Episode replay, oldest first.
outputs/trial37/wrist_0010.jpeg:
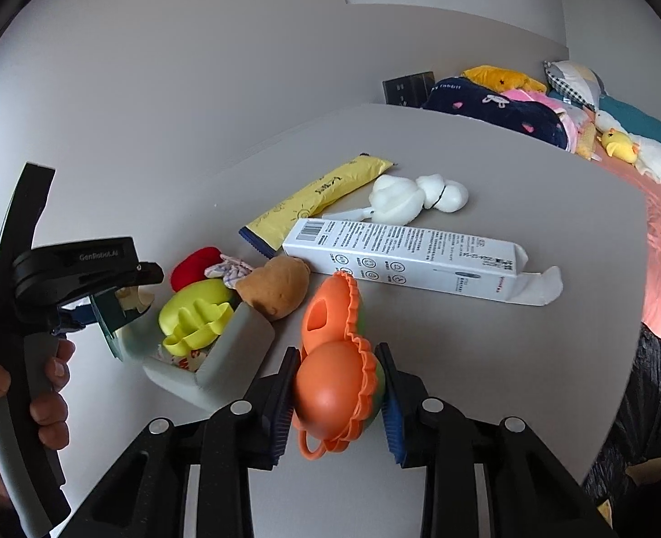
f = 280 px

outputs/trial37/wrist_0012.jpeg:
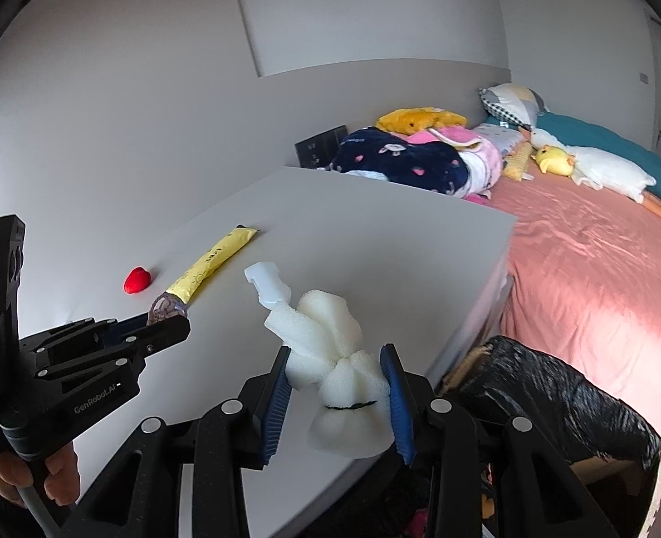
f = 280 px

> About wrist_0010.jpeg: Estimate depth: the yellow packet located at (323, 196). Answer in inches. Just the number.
8.7
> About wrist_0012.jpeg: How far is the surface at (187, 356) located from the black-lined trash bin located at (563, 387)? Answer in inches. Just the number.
16.0
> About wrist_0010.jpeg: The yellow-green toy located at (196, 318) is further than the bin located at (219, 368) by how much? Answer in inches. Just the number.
1.3
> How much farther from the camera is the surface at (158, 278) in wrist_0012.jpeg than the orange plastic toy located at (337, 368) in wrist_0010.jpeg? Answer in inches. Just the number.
10.8
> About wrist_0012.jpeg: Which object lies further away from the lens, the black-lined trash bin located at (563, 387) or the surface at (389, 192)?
surface at (389, 192)
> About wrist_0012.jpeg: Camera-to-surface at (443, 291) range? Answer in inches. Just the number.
9.2
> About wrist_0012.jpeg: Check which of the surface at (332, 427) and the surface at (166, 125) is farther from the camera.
surface at (166, 125)
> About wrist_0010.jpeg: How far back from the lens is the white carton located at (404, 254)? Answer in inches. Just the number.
5.7
